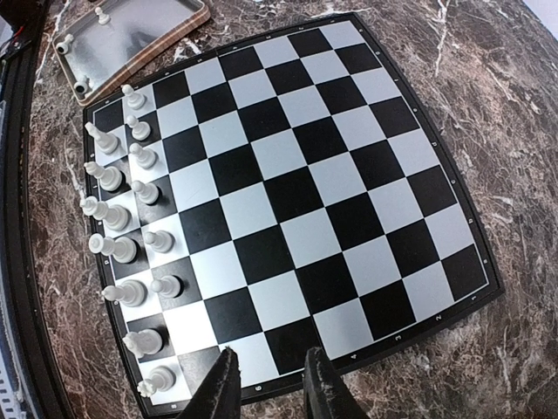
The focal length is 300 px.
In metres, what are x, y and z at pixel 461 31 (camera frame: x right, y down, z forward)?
(0.214, -0.200, 0.247)

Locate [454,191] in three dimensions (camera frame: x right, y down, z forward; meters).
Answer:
(0.134, -0.013, 0.190)

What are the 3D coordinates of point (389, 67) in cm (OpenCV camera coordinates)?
(10.0, -12.0, 22.0)

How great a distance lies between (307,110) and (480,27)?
265 mm

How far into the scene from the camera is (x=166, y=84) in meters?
0.235

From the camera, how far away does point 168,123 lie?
0.734 ft

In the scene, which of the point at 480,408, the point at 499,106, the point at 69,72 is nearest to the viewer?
the point at 480,408

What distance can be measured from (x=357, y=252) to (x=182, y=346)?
0.132 meters

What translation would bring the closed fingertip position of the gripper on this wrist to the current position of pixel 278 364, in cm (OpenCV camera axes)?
(0.4, 4.7, 8.0)

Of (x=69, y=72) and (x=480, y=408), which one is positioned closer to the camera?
(x=480, y=408)

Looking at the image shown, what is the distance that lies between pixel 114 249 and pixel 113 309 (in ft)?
0.167

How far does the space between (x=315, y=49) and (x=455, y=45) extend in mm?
162

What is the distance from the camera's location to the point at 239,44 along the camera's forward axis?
23.9 cm

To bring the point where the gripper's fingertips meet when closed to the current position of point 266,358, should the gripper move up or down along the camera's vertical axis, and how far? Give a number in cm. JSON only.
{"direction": "down", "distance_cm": 4.3}

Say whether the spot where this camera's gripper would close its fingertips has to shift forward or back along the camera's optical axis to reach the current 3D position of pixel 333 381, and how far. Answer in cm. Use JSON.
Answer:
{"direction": "back", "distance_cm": 2.4}

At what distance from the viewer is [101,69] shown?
270 mm

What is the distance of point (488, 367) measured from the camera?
0.557ft

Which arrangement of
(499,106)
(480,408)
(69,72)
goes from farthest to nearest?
(69,72), (499,106), (480,408)

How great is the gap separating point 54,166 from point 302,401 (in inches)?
12.15

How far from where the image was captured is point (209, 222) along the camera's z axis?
0.200 metres

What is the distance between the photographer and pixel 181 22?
25.4 centimetres

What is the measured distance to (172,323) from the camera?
7.31 inches

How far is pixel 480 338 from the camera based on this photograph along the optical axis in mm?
177

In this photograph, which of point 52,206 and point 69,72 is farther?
point 69,72

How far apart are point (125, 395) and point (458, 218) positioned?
0.288 m

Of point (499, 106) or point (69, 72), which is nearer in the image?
point (499, 106)

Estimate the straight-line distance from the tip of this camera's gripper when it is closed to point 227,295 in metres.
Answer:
0.098
